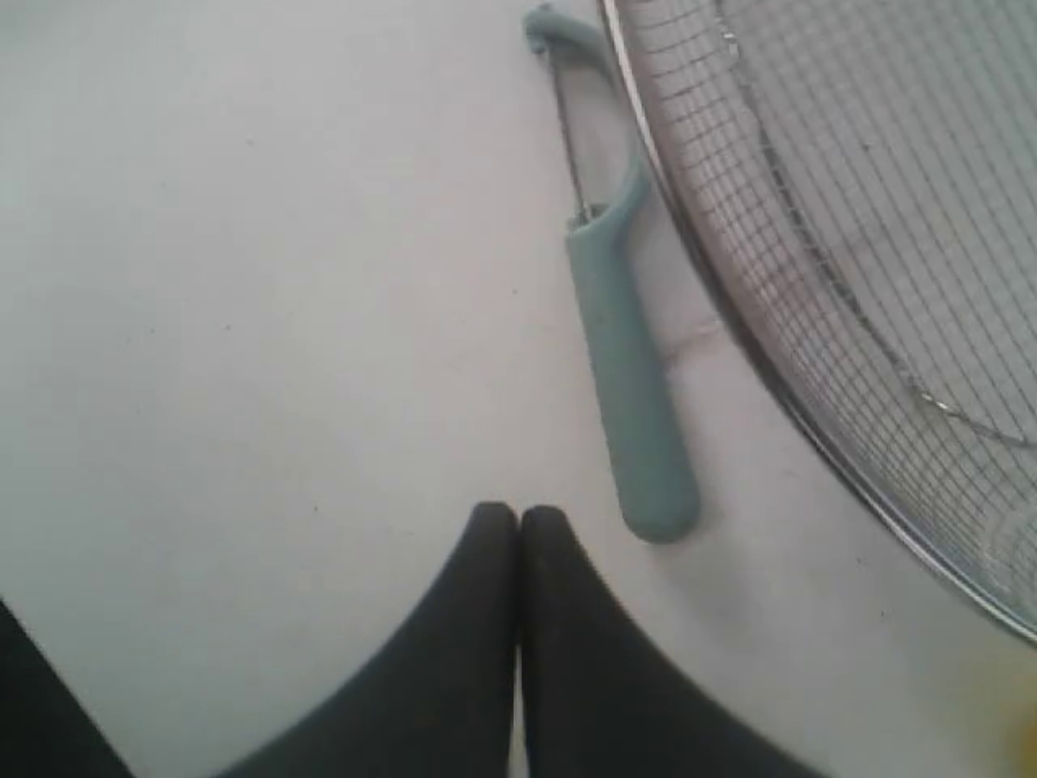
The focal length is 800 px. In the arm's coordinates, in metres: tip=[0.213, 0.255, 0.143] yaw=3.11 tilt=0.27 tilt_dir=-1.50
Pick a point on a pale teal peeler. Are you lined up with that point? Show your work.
Pale teal peeler: pixel (657, 487)
Where the gripper would land: (526, 422)
Error right in the picture ≈ 0.038 m
Error up in the picture ≈ -0.015 m
Picture right, in the arm's axes = (cos(yaw), sin(yaw)) = (cos(3.11), sin(3.11)) = (-1.000, 0.032)
Picture up, in the arm's axes = (-sin(yaw), cos(yaw)) = (-0.032, -1.000)
Move = error right * picture right + error up * picture up = 0.038 * (-1.000, 0.032) + (-0.015) * (-0.032, -1.000) = (-0.038, 0.016) m
Goal = tip + move = (0.213, 0.255) + (-0.038, 0.016) = (0.175, 0.271) m
Length of the move = sqrt((-0.038)^2 + 0.016^2) = 0.041 m
Lined up (within 0.02 m)? 0.041 >= 0.02, so no
